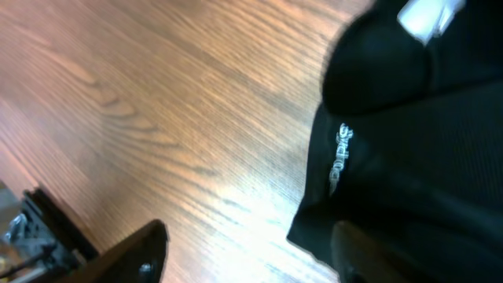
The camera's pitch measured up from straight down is 26°.
